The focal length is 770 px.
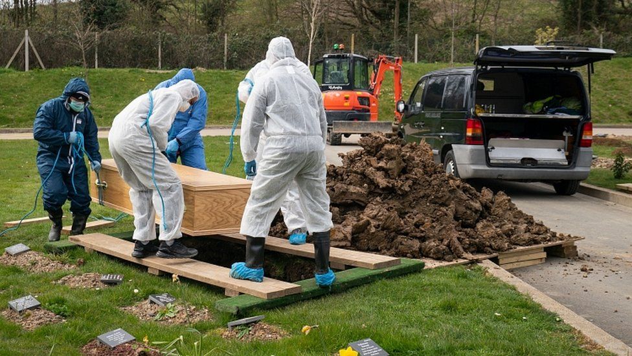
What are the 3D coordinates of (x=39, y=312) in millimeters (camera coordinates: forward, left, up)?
(5828, 2095, -1015)

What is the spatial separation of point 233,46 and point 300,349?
35.2m

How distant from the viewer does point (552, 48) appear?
11.6m

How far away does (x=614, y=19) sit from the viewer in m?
45.3

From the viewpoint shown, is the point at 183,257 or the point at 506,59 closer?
the point at 183,257

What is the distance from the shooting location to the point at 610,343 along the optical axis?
5.11 m

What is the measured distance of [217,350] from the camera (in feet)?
16.2

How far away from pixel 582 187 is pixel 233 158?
7685 mm

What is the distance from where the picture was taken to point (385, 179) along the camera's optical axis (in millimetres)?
8773

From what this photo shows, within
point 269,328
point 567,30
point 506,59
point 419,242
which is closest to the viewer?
point 269,328

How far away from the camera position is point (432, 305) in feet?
19.5

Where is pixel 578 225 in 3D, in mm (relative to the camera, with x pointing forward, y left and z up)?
(10539, -3594, -647)

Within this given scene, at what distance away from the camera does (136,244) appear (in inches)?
283

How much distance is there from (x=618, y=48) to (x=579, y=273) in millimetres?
37075

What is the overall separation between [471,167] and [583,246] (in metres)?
3.27

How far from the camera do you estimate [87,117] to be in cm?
846

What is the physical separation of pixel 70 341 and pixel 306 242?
3.19 metres

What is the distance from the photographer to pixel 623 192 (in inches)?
517

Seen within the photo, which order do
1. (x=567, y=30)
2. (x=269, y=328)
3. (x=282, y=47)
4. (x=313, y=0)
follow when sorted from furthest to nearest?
1. (x=567, y=30)
2. (x=313, y=0)
3. (x=282, y=47)
4. (x=269, y=328)

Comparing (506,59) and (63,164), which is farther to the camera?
(506,59)

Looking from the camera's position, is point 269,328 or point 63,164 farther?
point 63,164

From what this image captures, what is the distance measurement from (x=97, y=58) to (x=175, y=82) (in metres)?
30.2

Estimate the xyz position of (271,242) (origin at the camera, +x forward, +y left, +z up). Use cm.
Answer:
(773, 45, -65)
